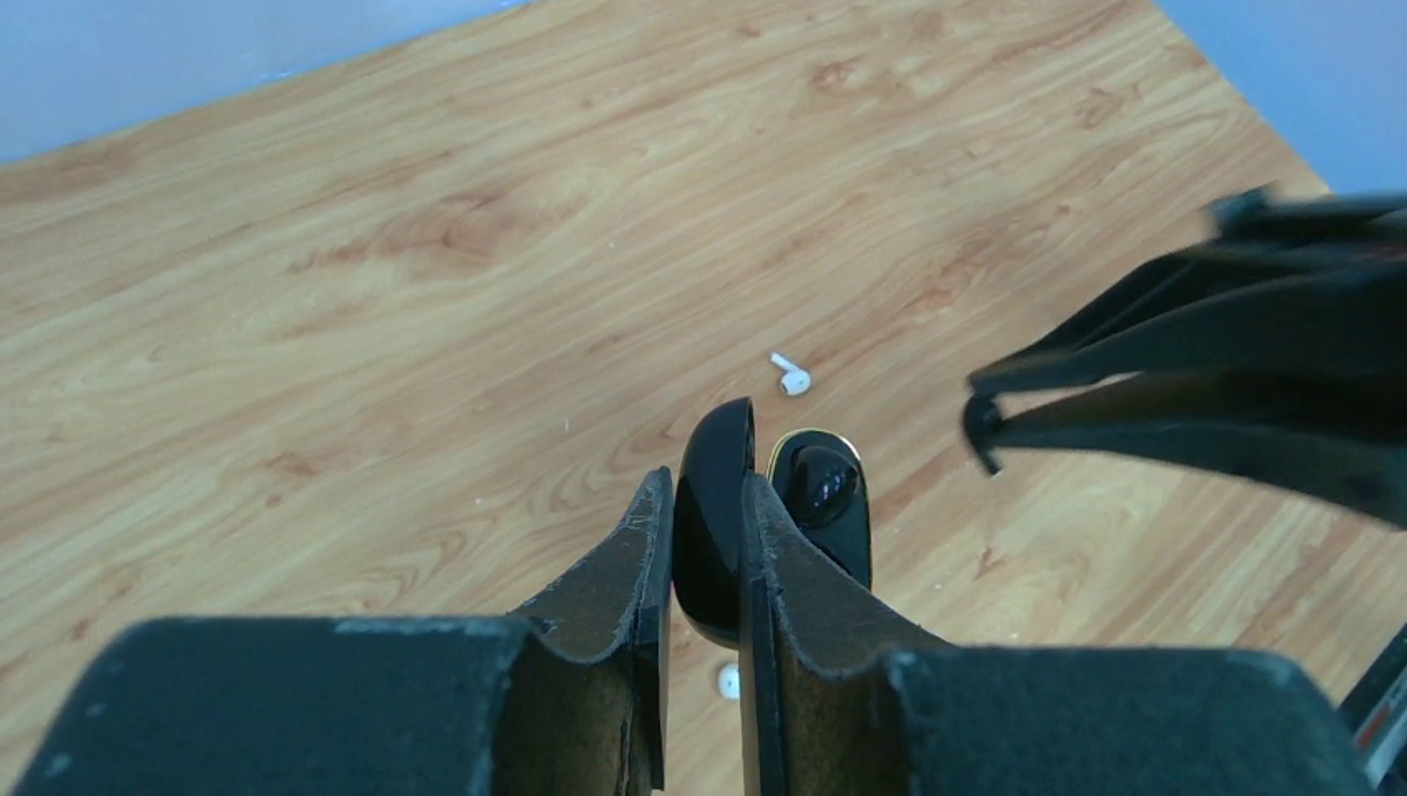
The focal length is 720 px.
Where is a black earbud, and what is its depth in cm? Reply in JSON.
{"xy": [818, 496], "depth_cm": 15.5}
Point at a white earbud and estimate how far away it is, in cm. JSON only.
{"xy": [793, 377], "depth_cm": 45.2}
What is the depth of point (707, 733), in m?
0.375
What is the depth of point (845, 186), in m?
0.518
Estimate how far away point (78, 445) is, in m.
0.362
